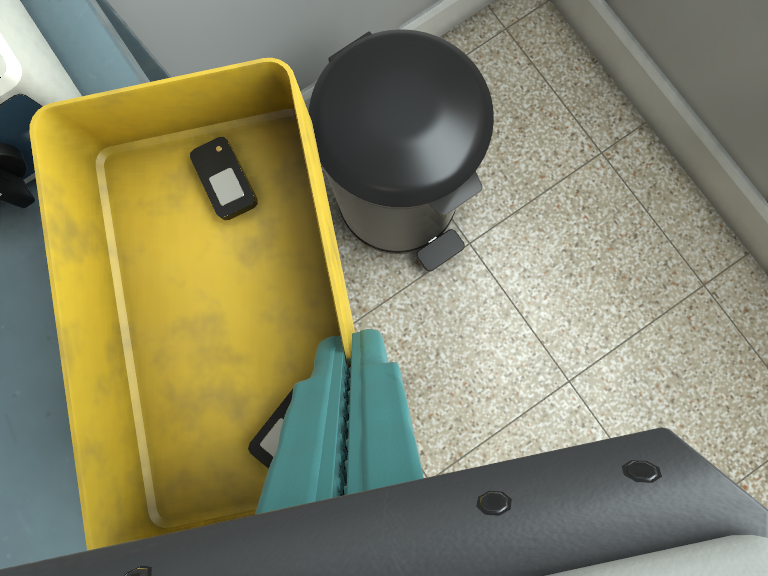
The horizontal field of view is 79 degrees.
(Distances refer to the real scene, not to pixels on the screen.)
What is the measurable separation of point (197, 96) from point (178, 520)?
0.17m

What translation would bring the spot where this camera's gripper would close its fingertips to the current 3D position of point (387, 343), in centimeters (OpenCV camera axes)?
(1.9, 8.4, 76.3)

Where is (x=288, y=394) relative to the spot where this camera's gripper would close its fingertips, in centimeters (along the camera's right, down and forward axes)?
(-2.8, 1.5, 0.7)

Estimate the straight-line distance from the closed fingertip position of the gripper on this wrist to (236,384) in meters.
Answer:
0.05

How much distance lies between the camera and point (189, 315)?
200mm

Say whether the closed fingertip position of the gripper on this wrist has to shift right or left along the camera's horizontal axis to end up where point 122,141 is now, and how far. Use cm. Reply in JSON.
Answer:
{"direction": "left", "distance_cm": 10.4}

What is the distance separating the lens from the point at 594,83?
1.00m

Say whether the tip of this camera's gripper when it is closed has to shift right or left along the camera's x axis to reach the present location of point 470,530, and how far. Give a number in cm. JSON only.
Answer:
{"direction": "right", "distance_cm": 2.3}

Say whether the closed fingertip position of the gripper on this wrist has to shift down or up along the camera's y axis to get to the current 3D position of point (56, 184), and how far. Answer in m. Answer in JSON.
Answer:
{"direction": "up", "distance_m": 0.068}

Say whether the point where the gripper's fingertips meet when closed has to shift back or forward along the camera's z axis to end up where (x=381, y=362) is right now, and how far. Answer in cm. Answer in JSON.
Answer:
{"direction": "back", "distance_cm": 3.8}

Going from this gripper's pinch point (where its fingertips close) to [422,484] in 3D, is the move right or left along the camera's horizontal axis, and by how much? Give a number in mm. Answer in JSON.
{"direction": "right", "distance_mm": 17}

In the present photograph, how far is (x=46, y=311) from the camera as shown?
9.30 inches

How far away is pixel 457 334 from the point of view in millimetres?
946

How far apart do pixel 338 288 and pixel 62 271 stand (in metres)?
0.10

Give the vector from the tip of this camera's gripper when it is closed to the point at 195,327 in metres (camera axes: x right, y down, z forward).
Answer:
(-0.070, -0.012, 0.016)

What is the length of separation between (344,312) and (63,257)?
0.11 metres

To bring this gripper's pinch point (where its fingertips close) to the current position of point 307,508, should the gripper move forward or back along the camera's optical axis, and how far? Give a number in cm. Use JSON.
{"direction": "back", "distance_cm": 11.3}

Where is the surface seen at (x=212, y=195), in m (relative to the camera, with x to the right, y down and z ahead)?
(-0.074, -0.040, 0.200)

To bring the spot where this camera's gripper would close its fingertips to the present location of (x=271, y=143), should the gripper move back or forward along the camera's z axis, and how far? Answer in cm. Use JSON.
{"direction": "forward", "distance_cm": 2.4}

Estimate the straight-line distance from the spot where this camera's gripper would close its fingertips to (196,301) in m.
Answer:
0.07
